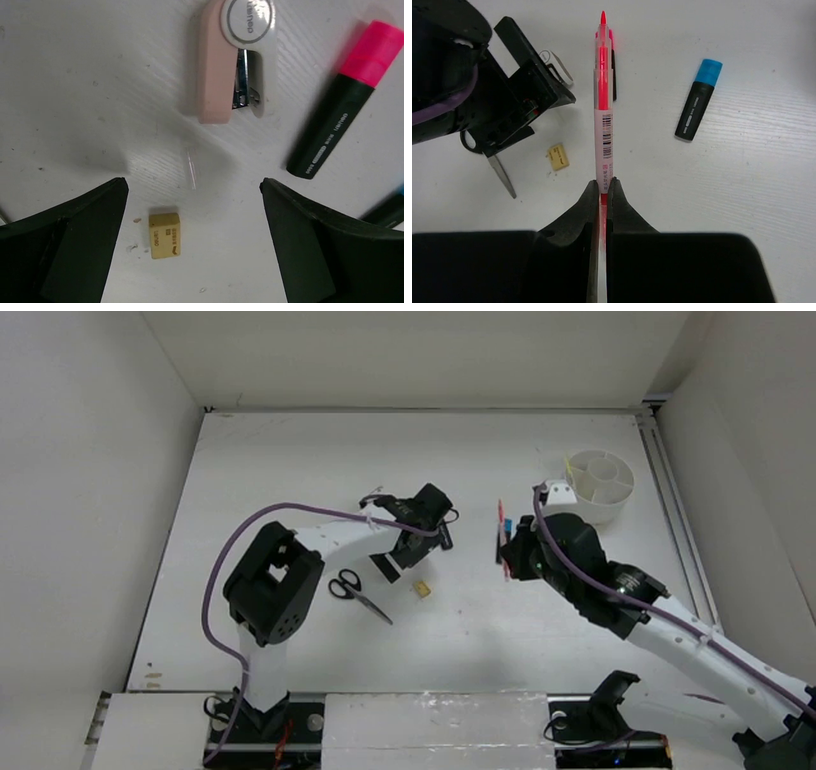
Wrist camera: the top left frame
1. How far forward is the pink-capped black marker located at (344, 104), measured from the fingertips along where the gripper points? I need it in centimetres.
4.0
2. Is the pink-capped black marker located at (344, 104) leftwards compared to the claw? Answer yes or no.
No.
